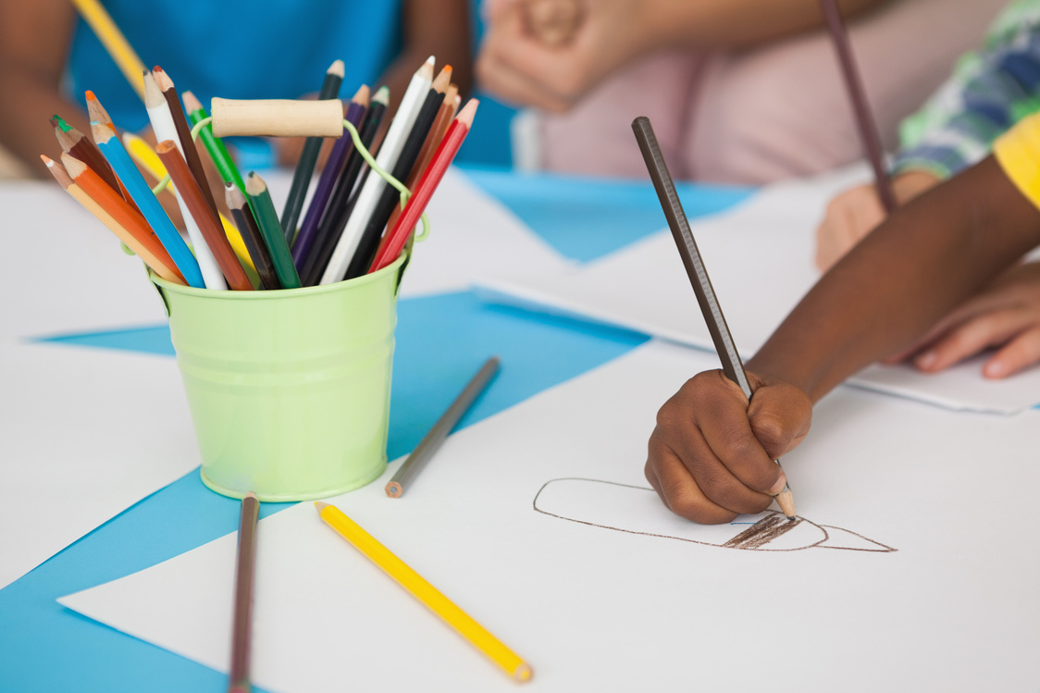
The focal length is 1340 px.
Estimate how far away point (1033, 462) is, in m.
0.60
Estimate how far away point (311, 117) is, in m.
0.52
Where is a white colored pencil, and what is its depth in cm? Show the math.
Pixel: (376, 180)
Edge pixels: (329, 282), (432, 55)
Span in pixels = sqrt((432 - 329)^2 + (282 - 55)^2) = 249 px
True span: about 10.3 cm
Depth = focal length * true span / span in pixels = 1340 * 10.3 / 249 = 55.4 cm
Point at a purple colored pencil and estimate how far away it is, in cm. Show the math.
Pixel: (328, 180)
Edge pixels: (296, 267), (365, 86)
Span in pixels = sqrt((365 - 296)^2 + (267 - 86)^2) = 194 px
True span: about 8.3 cm
Depth = focal length * true span / span in pixels = 1340 * 8.3 / 194 = 57.3 cm
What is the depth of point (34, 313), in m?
0.81
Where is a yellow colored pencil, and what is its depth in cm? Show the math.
Pixel: (425, 593)
Edge pixels: (315, 503), (528, 678)
Span in pixels = sqrt((528 - 315)^2 + (678 - 503)^2) = 276 px
True span: about 10.4 cm
Depth = focal length * true span / span in pixels = 1340 * 10.4 / 276 = 50.5 cm
